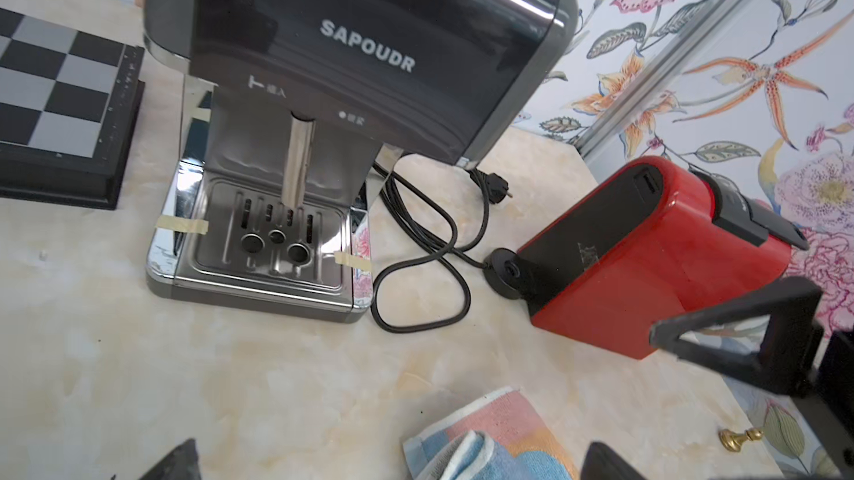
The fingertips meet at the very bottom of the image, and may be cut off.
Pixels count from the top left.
Need depth of the cloth at [500, 415] from the camera. Depth: 29.9cm.
Can you tell me the distance from the gripper's fingers to the red machine at [662, 246]? 37.3cm in a straight line.
Sideways adjustment for the cloth at [500, 415]? For the cloth at [500, 415]: 8.2cm right.
